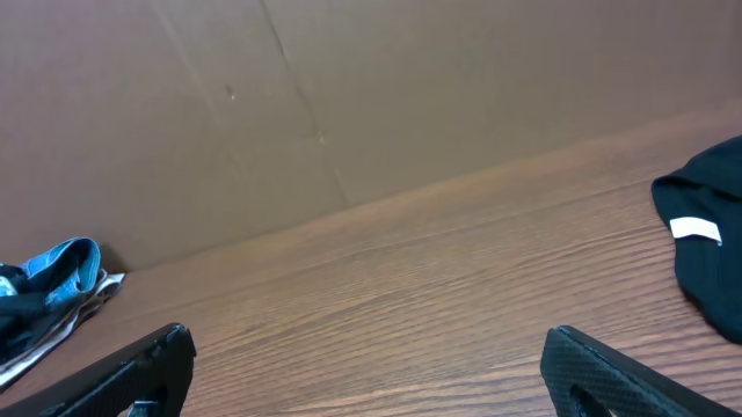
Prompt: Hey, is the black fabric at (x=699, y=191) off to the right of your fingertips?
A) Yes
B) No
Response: A) Yes

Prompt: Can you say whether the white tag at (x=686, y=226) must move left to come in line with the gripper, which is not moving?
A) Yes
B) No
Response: A) Yes

